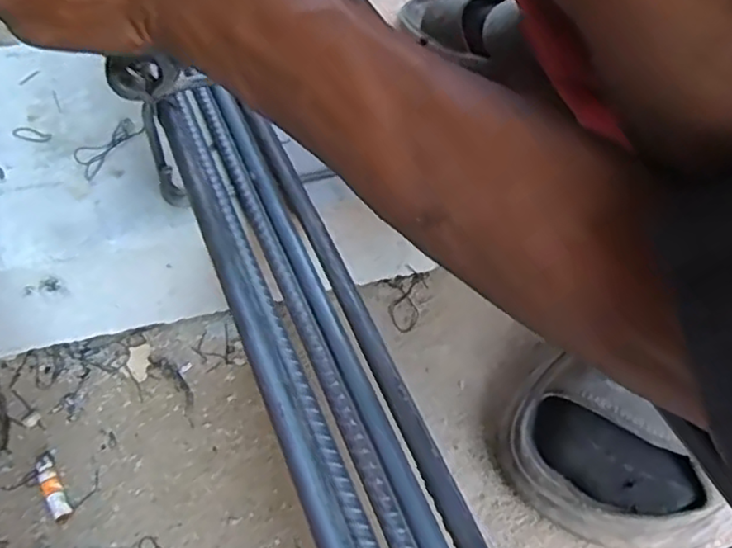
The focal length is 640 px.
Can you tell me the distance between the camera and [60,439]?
33.8 cm

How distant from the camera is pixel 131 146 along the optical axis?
0.365 meters

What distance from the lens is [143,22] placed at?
0.220 m

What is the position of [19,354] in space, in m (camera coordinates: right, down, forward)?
(-0.197, 0.046, 0.363)

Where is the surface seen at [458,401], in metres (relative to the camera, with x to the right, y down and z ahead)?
(0.053, 0.073, 0.366)

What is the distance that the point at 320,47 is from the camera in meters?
0.192

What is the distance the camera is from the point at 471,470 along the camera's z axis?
0.342 metres

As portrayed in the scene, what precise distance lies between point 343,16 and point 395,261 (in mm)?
228

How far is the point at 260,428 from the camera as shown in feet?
1.145

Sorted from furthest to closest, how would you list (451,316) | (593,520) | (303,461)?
(451,316) > (593,520) > (303,461)

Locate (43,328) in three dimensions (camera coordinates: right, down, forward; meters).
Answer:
(-0.177, 0.030, 0.351)

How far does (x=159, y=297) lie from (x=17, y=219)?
0.082 meters

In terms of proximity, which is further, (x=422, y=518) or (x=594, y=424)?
(x=594, y=424)

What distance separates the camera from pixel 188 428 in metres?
0.346

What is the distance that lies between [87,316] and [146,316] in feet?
0.104

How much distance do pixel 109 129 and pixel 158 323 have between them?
118 mm

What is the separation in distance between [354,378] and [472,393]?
128 mm

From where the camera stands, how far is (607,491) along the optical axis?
309 mm

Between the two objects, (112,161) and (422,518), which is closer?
(422,518)

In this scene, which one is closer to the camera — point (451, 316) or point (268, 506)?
point (268, 506)

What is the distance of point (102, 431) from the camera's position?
0.342 meters

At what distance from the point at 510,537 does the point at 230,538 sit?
0.452ft

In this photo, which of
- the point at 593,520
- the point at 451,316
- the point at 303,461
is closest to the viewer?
the point at 303,461
